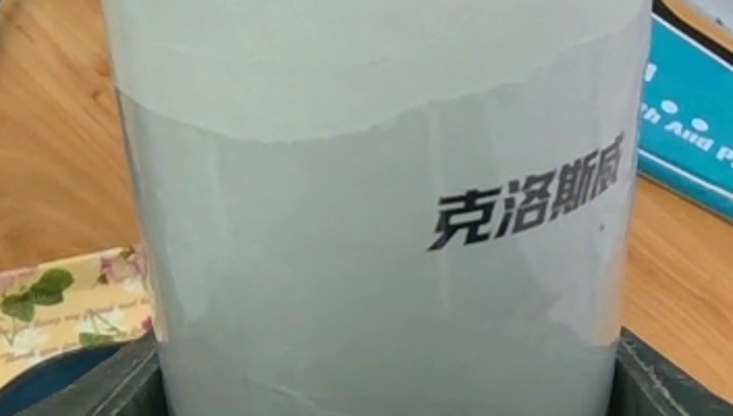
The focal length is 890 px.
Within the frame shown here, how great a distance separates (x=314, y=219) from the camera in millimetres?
85

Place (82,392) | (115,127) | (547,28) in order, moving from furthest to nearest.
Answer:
(115,127)
(82,392)
(547,28)

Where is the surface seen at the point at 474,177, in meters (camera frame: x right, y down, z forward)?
(0.010, -0.003, 0.084)

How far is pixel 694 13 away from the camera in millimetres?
734

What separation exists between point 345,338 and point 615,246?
3.5 centimetres

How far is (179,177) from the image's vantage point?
0.090 m

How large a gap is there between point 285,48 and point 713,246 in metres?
0.538

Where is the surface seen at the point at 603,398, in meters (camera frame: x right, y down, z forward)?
(0.030, 0.024, 0.112)

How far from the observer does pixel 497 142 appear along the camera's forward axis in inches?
3.30

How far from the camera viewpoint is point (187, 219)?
9.2 centimetres

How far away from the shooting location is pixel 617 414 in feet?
0.374

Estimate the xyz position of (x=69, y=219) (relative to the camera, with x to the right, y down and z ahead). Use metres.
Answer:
(-0.162, 0.006, 0.489)

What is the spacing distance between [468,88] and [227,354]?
0.129ft

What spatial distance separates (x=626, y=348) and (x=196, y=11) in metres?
0.075

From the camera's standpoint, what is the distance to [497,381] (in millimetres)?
95

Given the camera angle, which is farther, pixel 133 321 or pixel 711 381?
pixel 711 381

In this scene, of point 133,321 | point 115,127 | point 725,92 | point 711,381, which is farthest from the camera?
point 725,92

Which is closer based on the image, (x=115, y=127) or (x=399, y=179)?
(x=399, y=179)

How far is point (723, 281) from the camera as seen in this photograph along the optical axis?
1.790 ft

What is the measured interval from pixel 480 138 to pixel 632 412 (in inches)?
1.84

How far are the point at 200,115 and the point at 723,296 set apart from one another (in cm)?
51.4

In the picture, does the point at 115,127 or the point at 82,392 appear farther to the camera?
the point at 115,127

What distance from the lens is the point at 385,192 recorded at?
0.084 metres
